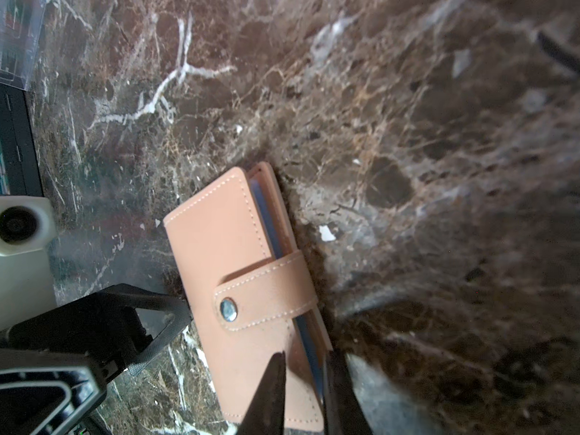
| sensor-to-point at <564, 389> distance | 6 cm. |
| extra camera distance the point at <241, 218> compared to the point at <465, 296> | 3 cm. |
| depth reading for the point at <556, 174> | 6 cm. |
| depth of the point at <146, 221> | 20 cm. |
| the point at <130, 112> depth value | 20 cm. |
